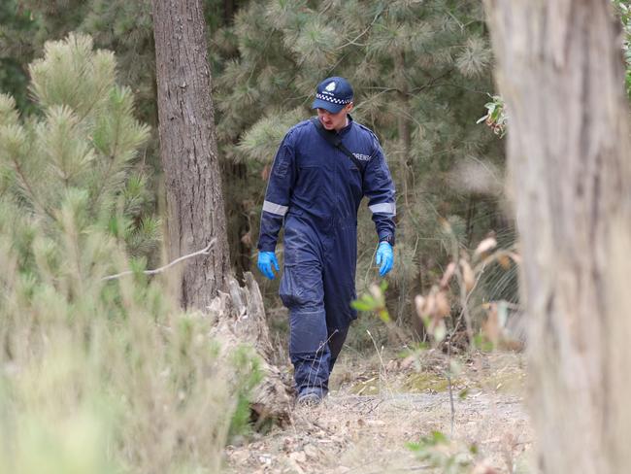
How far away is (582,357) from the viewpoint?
4.68 m

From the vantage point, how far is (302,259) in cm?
1230

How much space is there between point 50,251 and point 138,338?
1075 mm

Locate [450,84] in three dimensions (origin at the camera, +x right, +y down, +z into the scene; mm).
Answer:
(1483, -1663, 20516)

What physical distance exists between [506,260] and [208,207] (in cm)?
987

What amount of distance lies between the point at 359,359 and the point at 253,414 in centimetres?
1101

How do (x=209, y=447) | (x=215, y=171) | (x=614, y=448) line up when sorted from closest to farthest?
(x=614, y=448), (x=209, y=447), (x=215, y=171)

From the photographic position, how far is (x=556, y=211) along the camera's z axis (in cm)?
476

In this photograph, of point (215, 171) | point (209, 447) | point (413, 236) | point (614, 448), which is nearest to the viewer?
point (614, 448)

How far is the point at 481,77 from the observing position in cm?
2009

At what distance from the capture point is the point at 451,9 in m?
19.4

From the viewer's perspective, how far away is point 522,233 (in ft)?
16.6

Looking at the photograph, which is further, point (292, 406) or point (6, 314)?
point (292, 406)

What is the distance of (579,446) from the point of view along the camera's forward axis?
15.3 ft

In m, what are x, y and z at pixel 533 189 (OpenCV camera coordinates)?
(0.57, -0.12, 4.88)

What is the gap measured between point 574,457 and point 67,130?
410 cm

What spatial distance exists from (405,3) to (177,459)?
1196 centimetres

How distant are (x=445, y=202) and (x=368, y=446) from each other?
40.6ft

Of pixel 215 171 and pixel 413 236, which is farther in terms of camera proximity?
pixel 413 236

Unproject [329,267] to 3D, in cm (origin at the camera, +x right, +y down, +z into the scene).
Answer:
(9, 21, 1259)

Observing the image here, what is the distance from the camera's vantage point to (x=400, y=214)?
791 inches

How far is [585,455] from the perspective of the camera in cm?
466

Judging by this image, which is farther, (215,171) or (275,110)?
(275,110)
